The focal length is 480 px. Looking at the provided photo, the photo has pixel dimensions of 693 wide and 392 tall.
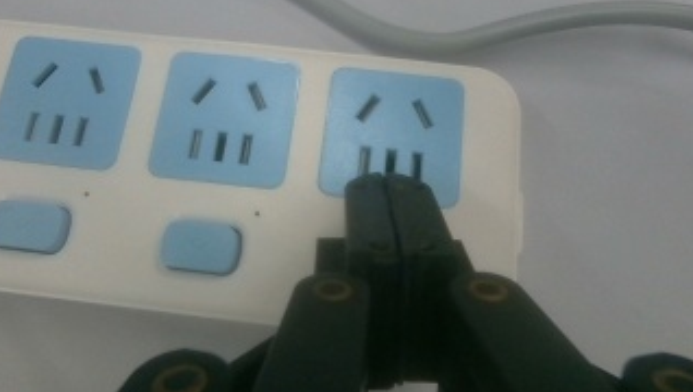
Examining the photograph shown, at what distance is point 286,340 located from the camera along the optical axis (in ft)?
0.203

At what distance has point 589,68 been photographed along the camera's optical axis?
15.8 cm

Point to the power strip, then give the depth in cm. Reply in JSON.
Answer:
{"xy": [210, 164], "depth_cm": 11.7}

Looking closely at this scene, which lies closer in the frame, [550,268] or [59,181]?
[59,181]

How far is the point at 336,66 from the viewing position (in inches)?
4.87

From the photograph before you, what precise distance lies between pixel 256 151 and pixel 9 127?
63 mm

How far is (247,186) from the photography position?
116mm

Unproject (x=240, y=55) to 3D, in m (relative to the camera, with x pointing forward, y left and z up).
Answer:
(0.124, 0.028, 0.037)

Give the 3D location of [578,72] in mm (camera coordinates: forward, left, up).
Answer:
(157, -77, 41)

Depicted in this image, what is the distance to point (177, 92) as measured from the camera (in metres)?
0.121

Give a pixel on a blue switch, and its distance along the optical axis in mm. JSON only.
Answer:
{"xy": [199, 247], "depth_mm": 111}

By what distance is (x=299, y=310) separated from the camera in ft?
0.223

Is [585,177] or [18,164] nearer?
[18,164]

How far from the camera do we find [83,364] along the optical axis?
134 mm

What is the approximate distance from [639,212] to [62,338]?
17.7 centimetres

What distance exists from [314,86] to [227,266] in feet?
0.165

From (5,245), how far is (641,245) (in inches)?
6.85

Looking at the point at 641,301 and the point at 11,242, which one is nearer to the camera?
the point at 11,242

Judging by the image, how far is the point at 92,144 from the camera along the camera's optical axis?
0.385ft
